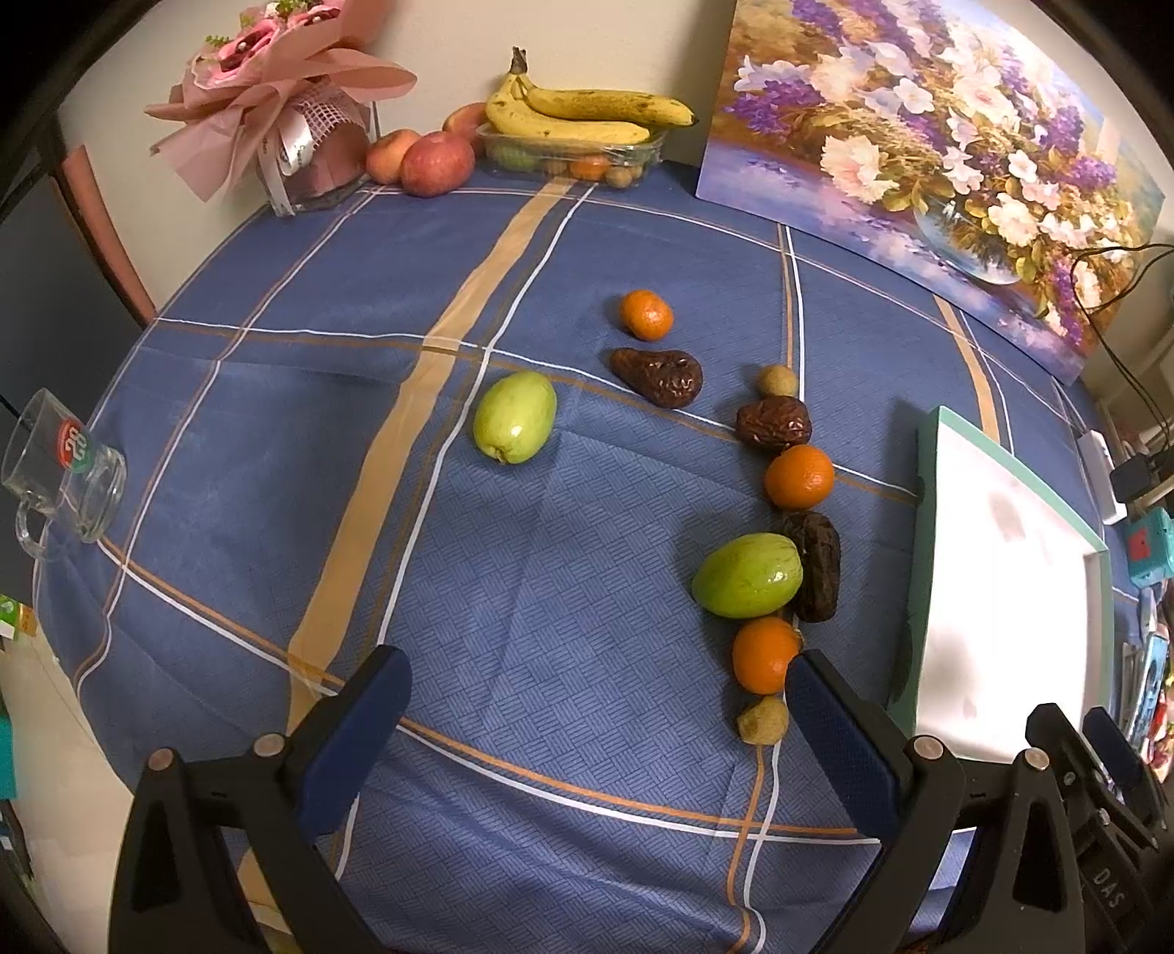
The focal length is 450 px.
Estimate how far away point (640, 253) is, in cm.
31.1
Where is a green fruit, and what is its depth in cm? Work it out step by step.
Position in the image: (748, 577)
Edges: (736, 538), (755, 616)
Size in the image = sqrt((755 - 736)^2 + (616 - 538)^2) = 80 px
Actual size: about 3.5 cm
Depth = focal length * actual size / size in the image = 450 * 3.5 / 80 = 19.7 cm
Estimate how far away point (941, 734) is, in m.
0.183
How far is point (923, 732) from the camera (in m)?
0.184
